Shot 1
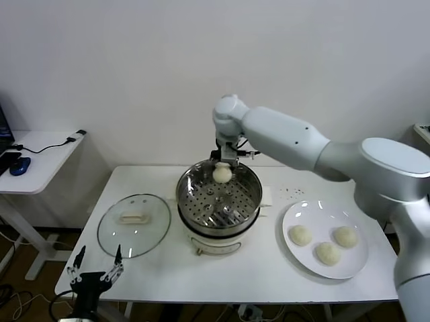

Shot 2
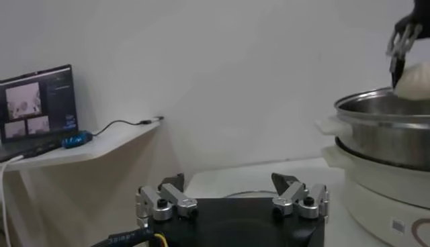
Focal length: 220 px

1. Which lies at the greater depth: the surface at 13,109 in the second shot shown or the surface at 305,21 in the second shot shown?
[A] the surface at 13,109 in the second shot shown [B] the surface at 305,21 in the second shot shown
A
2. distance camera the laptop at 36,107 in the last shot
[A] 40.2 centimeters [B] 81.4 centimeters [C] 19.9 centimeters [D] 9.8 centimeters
B
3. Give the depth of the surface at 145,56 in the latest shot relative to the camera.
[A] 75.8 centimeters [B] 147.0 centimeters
A
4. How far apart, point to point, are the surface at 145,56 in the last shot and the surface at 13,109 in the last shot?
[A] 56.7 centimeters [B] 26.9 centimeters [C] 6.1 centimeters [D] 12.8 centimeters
A
